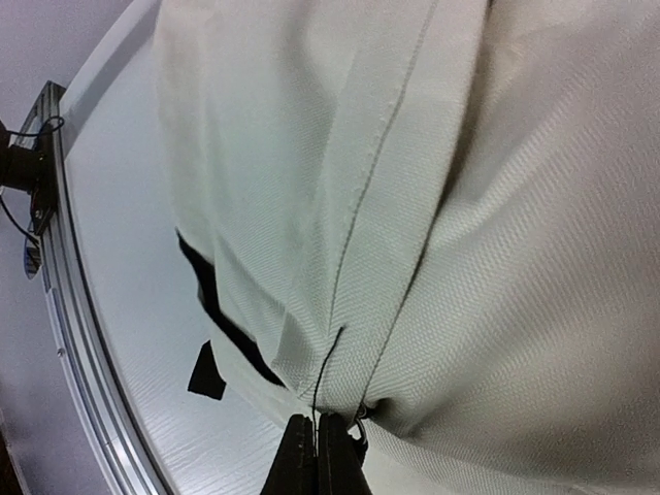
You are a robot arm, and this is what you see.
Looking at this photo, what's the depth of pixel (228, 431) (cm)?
23.5cm
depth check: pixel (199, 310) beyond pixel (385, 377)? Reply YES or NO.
YES
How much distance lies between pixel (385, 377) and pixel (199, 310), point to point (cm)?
18.6cm
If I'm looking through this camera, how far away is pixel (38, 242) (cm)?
39.3cm
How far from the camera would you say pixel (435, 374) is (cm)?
10.9cm
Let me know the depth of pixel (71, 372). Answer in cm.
31.7cm
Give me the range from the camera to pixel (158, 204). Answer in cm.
29.5cm
